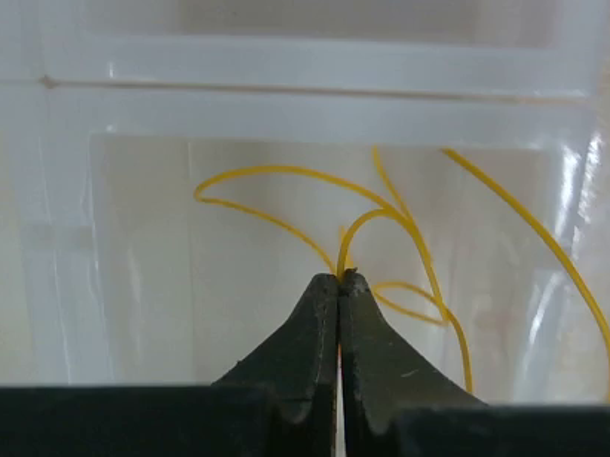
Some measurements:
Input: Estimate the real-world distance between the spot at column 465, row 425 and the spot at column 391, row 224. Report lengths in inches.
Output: Estimated: 7 inches.
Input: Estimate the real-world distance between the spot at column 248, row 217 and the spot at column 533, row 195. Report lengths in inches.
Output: Estimated: 4 inches.
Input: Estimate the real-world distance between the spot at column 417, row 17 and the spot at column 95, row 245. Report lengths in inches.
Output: Estimated: 5 inches.
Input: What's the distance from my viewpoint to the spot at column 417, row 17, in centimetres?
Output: I'd estimate 19 centimetres.
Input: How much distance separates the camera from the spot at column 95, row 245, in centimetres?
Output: Approximately 14 centimetres.
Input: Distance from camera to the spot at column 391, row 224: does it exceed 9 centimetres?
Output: yes
